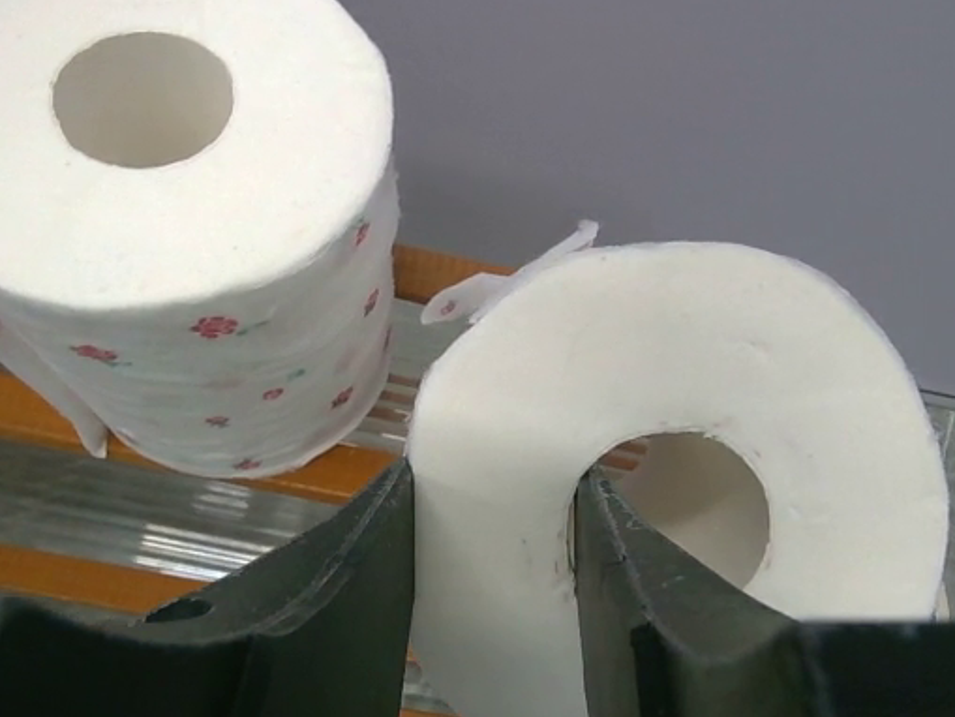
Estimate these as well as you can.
teleop check: sideways distance from claw to the white roll @ (167, 207) in centimeters?
6.9 cm left, approximately.
The white roll @ (167, 207): how far in front of the fingers, along the direction the hand points in centimeters?
4.3 cm along the approach axis.
